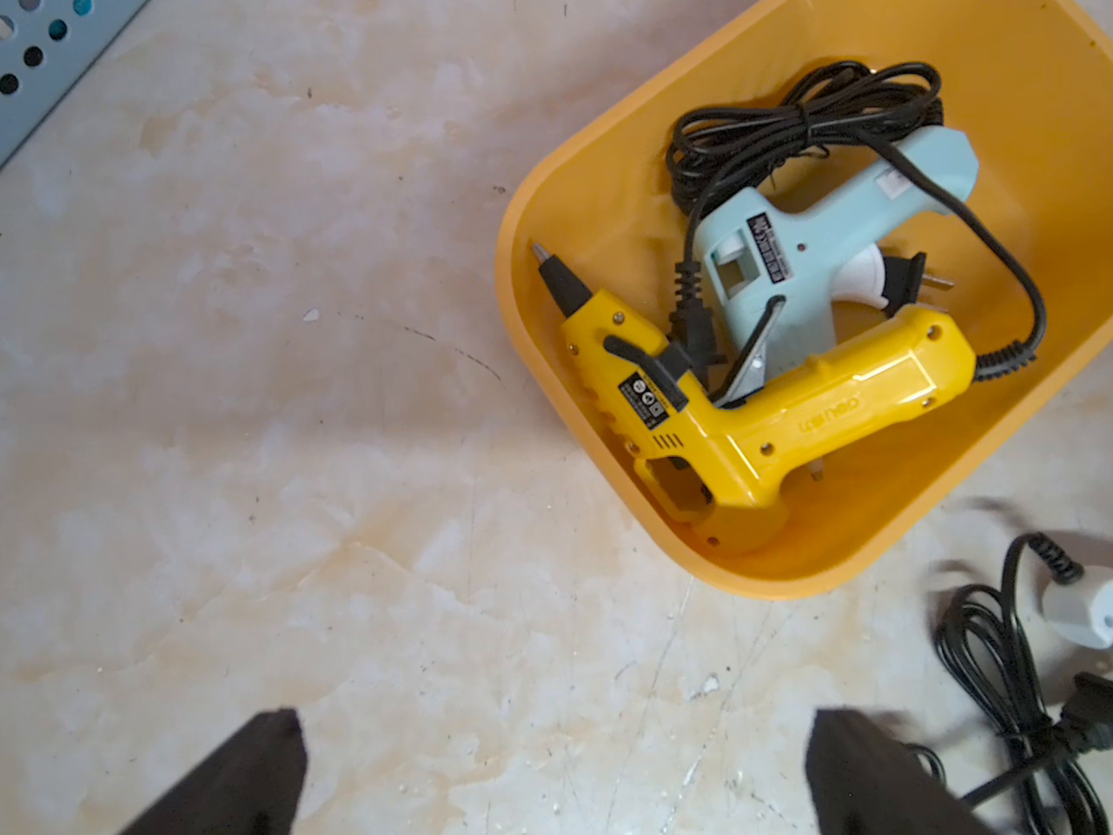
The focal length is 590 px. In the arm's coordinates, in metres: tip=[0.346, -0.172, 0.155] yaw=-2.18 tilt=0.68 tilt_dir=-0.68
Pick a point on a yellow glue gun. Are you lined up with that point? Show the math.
Yellow glue gun: pixel (714, 454)
Spot straight below the gripper: (532, 624)
Offset right in the picture ≈ 0.064 m
Offset up in the picture ≈ 0.058 m
Picture right, in the arm's axes = (cos(yaw), sin(yaw)) = (cos(-2.18), sin(-2.18)) = (-0.572, -0.820)
Picture up, in the arm's axes = (-sin(yaw), cos(yaw)) = (0.820, -0.572)
Move = offset right × picture right + offset up × picture up = 0.064 × (-0.572, -0.820) + 0.058 × (0.820, -0.572) = (0.011, -0.086) m
Target = tip + move = (0.346, -0.172) + (0.011, -0.086) = (0.357, -0.258) m
Distance to move = √(0.011² + (-0.086)²) = 0.087 m
Lined up (within 0.02 m)? 0.087 ≥ 0.02, so no
